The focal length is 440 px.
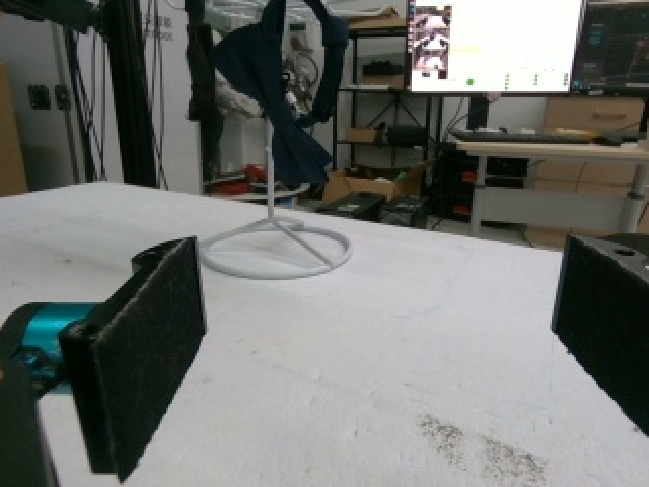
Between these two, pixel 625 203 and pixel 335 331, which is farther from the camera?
pixel 625 203

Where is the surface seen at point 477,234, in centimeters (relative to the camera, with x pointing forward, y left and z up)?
(186.6, -65.4, 3.9)

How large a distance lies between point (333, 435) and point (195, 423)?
0.198 feet

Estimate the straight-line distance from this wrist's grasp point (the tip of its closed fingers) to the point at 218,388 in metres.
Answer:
0.137

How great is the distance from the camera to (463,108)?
3046mm

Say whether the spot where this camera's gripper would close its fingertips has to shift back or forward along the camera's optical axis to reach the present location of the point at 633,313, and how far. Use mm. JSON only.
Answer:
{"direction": "back", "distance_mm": 35}

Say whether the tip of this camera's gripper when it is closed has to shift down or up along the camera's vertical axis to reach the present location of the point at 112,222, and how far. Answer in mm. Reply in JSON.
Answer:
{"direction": "up", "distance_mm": 30}

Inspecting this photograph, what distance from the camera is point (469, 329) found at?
271mm

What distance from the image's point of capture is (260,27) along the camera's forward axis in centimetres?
28.3

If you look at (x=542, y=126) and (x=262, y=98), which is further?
(x=542, y=126)

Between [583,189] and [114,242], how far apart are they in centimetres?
241.5

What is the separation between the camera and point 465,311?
0.295 meters

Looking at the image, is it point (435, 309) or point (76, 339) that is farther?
point (435, 309)

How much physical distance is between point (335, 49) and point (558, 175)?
2.350 metres

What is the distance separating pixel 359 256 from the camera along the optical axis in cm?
39.2

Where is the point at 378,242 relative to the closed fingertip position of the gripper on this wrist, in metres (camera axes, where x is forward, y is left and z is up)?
(0.317, -0.042, 0.007)

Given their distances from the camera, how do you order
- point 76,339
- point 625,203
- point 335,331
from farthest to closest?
point 625,203, point 335,331, point 76,339

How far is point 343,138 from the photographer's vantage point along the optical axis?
10.735ft

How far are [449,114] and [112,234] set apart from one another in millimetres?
3020

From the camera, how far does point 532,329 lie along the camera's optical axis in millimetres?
272

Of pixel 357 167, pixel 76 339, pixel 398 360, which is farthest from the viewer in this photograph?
pixel 357 167

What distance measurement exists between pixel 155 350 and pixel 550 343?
242 millimetres

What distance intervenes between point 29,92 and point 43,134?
19.7 cm

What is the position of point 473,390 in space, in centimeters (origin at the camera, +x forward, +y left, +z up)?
(21.4, -7.3, -7.2)

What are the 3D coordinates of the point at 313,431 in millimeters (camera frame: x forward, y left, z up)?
(188, 5, -80)

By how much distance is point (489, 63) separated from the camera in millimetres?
1613

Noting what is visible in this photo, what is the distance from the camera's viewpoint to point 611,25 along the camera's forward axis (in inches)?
59.51
